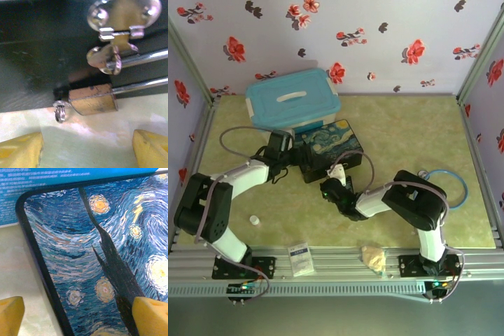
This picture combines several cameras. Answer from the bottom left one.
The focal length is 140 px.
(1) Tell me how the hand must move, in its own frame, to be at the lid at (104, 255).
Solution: Right: 0.019 m; up: 0.022 m; forward: 0.016 m.
